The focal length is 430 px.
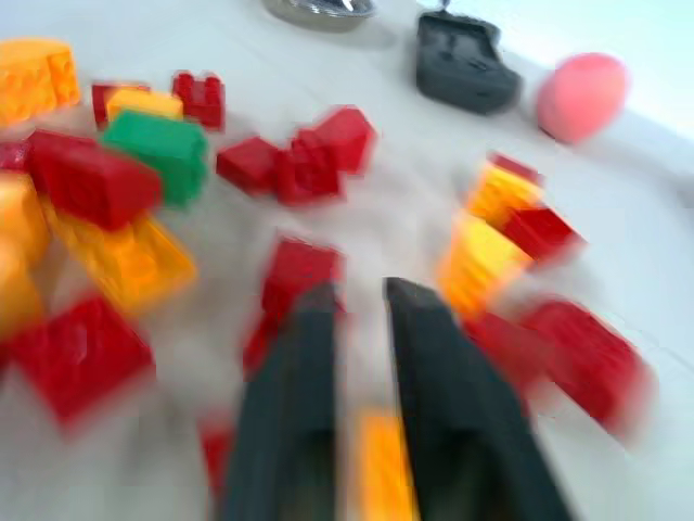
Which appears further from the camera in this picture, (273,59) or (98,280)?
(273,59)

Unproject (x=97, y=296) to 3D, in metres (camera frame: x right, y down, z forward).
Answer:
(-0.086, 0.013, 0.149)

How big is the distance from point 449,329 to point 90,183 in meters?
0.144

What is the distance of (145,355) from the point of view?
5.63 inches

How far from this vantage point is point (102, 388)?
0.437ft

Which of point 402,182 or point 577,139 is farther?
point 577,139

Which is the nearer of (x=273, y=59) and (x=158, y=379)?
(x=158, y=379)

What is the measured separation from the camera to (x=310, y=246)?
0.181 m

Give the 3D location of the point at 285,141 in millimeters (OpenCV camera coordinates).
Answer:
(-38, -81, 294)

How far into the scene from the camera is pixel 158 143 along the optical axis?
0.644ft

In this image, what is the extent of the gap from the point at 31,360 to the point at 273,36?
395 millimetres

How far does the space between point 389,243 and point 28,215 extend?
0.552 ft

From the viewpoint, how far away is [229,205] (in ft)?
0.769

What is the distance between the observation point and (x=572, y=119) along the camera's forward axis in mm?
418

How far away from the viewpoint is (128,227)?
0.176m

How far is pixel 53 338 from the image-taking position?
133 mm

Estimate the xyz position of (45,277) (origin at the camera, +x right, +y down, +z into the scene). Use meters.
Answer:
(-0.120, 0.007, 0.171)

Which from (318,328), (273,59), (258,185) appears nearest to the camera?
(318,328)

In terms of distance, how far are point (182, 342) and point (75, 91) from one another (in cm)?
18.9

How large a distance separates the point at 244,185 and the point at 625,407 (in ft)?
0.682

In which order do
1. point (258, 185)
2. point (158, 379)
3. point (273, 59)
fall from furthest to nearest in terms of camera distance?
point (273, 59)
point (258, 185)
point (158, 379)

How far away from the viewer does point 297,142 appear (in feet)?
0.794

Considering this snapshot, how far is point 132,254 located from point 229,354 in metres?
0.056
